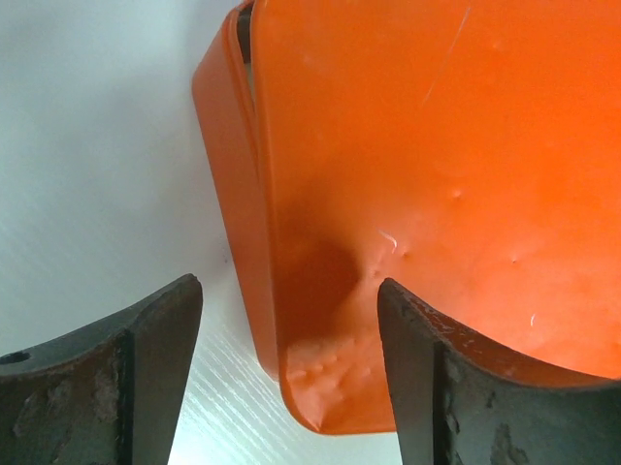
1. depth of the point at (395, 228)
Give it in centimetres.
14.9 cm
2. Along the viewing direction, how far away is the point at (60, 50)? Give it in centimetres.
18.4 cm
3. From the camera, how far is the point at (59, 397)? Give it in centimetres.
6.3 cm
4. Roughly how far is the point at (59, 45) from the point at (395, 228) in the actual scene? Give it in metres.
0.168 m
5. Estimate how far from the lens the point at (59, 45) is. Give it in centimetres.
18.4 cm
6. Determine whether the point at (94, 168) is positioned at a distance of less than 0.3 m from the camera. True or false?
True
